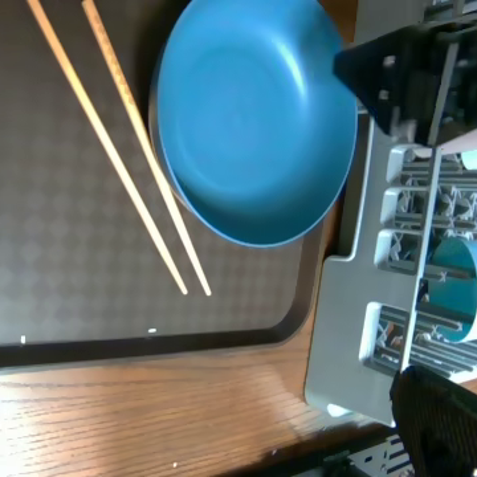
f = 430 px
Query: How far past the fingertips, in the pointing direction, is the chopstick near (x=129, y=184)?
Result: 237 mm
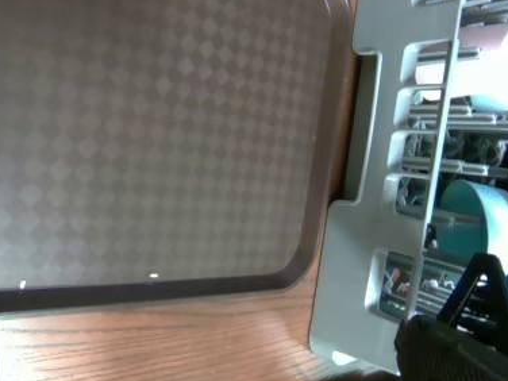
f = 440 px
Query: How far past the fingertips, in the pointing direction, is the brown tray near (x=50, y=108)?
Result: 212 mm
